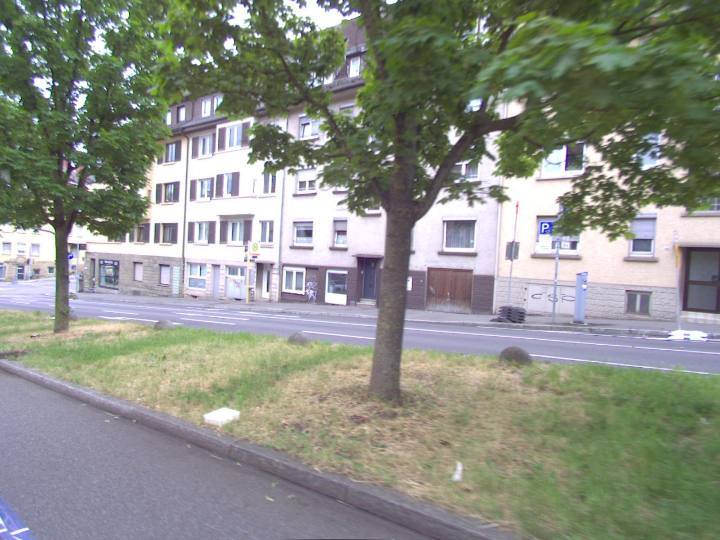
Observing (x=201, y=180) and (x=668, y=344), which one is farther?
(x=201, y=180)

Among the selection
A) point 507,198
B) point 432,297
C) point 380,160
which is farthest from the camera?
point 432,297

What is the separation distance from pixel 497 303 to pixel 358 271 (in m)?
7.18

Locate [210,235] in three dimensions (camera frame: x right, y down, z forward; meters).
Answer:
(-10.22, -2.31, 30.14)

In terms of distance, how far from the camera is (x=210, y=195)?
3019 centimetres

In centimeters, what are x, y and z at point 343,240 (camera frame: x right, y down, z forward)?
(-89, -154, 2387)

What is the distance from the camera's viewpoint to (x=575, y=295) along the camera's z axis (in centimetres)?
1718

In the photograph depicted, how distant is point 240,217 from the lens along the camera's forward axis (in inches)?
1122

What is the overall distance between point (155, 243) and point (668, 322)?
32.3 meters

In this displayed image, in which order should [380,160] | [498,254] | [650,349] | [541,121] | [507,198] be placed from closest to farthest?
[541,121], [380,160], [507,198], [650,349], [498,254]

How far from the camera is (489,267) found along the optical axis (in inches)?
751

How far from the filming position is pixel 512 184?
4.32 meters

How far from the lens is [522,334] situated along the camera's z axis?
42.3ft

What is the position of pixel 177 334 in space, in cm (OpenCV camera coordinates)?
(-394, 136, 954)

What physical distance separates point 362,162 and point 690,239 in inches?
609

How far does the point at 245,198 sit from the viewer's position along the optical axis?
27358mm

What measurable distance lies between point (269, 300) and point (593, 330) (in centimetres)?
1767

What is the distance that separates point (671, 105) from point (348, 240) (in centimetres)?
2073

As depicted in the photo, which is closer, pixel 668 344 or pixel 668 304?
pixel 668 344

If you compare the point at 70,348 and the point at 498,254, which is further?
the point at 498,254

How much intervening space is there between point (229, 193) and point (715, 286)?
85.3ft

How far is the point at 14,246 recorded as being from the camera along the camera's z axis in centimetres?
6374

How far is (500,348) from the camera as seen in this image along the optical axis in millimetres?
9875
